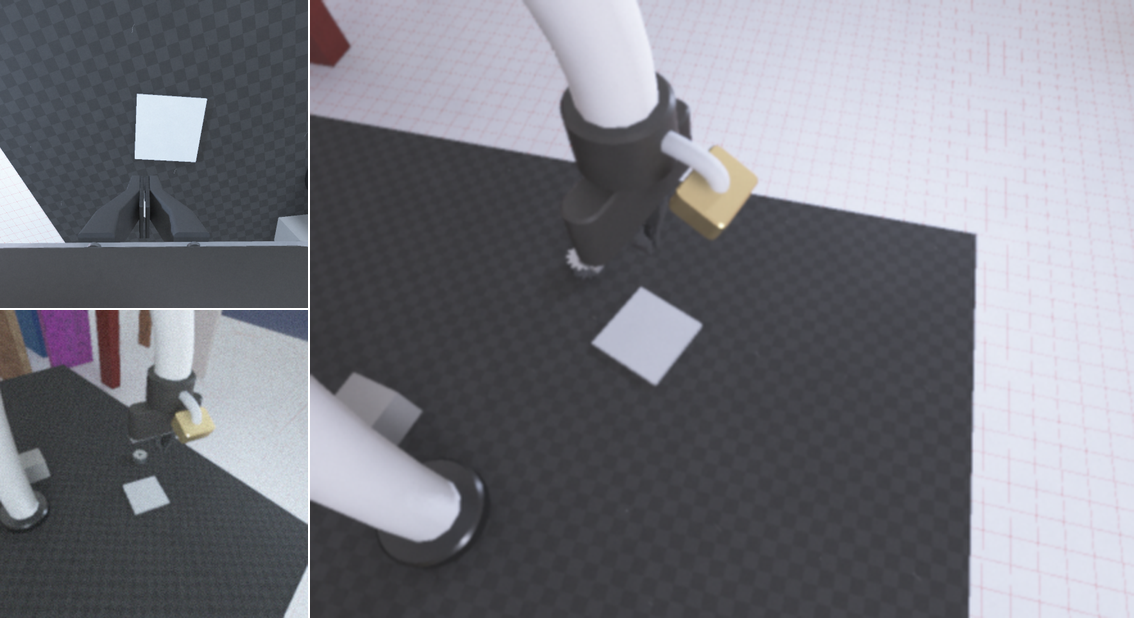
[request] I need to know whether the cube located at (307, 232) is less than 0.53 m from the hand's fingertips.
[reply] Yes
